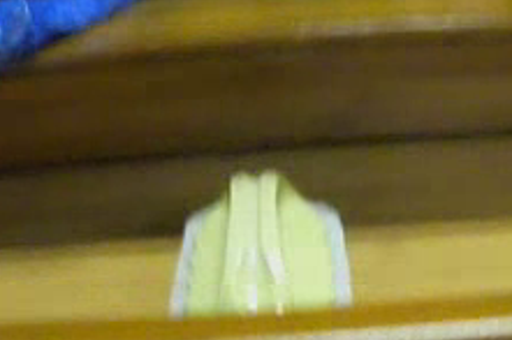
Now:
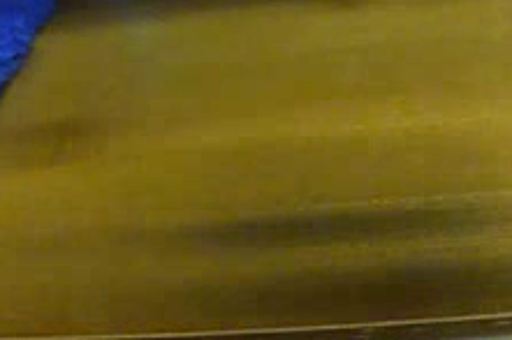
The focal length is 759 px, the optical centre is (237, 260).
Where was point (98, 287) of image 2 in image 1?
[177, 36]
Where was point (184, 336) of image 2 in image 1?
[218, 39]
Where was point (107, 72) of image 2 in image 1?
[178, 6]
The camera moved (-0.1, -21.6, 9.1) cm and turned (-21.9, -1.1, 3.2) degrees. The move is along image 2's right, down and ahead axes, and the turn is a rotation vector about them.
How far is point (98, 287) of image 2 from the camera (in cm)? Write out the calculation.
Same point in image 1: (177, 36)
Lens distortion: too large to triangulate
Depth by eye ≈ 14.9 cm
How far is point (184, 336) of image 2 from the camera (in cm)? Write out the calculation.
Same point in image 1: (218, 39)
Lens distortion: too large to triangulate
Depth by eye ≈ 13.9 cm
